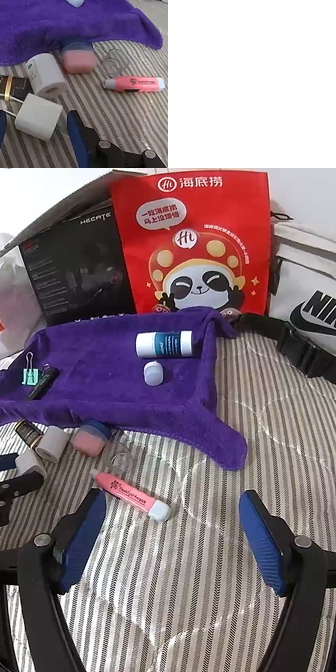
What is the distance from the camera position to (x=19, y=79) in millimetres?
130

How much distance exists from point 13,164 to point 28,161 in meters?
0.013

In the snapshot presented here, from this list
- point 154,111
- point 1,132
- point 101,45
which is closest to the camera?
point 1,132

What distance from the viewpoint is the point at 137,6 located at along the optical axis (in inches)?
11.85

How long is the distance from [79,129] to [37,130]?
0.029 meters

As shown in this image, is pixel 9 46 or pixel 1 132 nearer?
pixel 1 132

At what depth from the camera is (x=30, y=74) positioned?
0.126 metres

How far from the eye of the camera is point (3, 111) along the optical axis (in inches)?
3.99

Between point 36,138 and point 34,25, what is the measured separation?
0.097 meters

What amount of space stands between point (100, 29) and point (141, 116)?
4.11 inches

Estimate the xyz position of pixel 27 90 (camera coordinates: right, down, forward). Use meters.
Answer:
(-0.048, 0.006, 0.128)

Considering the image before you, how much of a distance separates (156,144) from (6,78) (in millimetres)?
166

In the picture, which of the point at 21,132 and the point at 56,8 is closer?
the point at 21,132

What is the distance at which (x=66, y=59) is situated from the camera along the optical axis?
152 millimetres

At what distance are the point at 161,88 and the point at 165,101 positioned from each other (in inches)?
0.79

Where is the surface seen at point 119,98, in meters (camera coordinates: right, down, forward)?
(0.038, 0.016, 0.166)

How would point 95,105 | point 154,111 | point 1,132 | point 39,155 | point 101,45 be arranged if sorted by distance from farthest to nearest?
point 101,45, point 154,111, point 95,105, point 39,155, point 1,132

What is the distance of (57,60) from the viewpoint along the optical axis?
163mm

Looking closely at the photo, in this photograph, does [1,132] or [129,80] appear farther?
[129,80]

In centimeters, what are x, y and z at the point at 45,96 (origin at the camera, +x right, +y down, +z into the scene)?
(-3.2, 1.1, 13.3)

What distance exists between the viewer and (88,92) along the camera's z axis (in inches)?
6.19

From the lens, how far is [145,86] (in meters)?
0.172

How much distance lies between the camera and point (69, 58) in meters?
0.151
